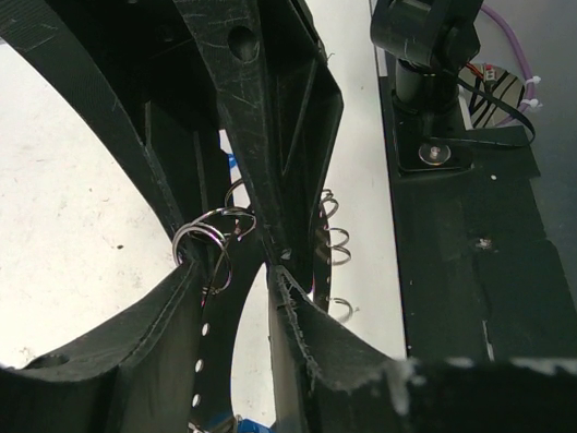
Q1. What distance is the surface at (540, 232) from the camera at?
a: 10 cm
b: 43 cm
c: 92 cm
d: 20 cm
A1. b: 43 cm

Q2. depth of the surface at (185, 77)
a: 16 cm
b: 44 cm
c: 27 cm
A2. a: 16 cm

Q3. In terms of distance to the camera, which is greater: the surface at (92, 361) or the surface at (37, 410)?
a: the surface at (37, 410)
b: the surface at (92, 361)
A3. b: the surface at (92, 361)

Q4. In this picture, how far from the camera is the surface at (300, 203)?
a: 128 cm
b: 32 cm
c: 16 cm
d: 64 cm
A4. c: 16 cm

Q5. How much distance separates the camera from the surface at (500, 417)?
a: 3 cm
b: 2 cm
A5. a: 3 cm

Q6. Quick one: depth of the surface at (336, 347)?
a: 2 cm
b: 4 cm
c: 8 cm
A6. c: 8 cm

